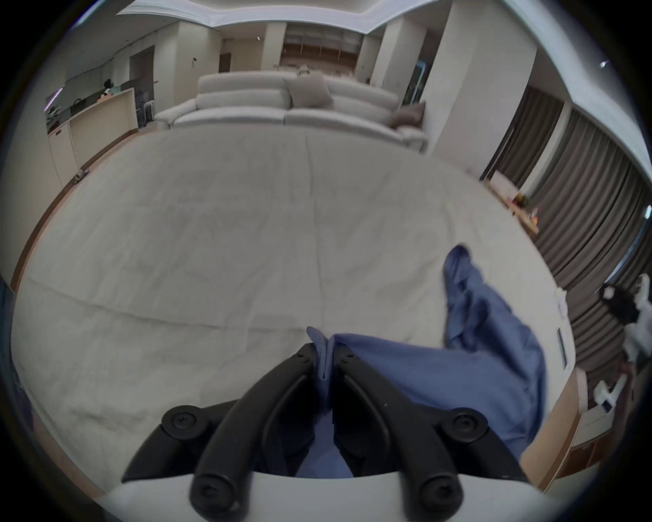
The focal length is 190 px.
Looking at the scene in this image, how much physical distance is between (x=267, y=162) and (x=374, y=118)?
78.91 inches

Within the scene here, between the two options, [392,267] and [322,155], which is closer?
[392,267]

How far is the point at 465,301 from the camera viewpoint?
242 millimetres

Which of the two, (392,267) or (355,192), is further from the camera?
(355,192)

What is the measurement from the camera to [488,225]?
0.486 meters

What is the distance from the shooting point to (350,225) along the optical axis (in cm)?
31.1

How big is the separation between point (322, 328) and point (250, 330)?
0.252ft

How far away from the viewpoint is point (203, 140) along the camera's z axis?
46.2 cm

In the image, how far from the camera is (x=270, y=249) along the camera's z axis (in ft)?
0.817

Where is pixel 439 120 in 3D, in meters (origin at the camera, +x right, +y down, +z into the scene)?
(1.049, -1.307, 1.261)

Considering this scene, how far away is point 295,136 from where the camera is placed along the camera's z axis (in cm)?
56.2

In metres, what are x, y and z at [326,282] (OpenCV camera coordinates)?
(0.000, 0.025, 0.237)

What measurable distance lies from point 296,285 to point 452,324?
0.735 ft

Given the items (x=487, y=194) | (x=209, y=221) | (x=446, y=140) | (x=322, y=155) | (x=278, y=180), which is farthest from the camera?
(x=446, y=140)

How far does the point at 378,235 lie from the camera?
31.0 centimetres

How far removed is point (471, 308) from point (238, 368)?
31.1 cm

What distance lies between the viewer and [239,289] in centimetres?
20.7

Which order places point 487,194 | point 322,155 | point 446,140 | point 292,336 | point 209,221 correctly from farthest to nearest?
point 446,140
point 487,194
point 322,155
point 209,221
point 292,336

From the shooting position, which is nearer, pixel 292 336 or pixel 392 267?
pixel 292 336

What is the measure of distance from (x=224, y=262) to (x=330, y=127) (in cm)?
169.2

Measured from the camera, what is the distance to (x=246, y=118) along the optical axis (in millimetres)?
1276

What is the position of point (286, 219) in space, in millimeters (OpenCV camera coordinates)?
(-62, -65, 288)

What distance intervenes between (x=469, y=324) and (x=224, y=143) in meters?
0.710
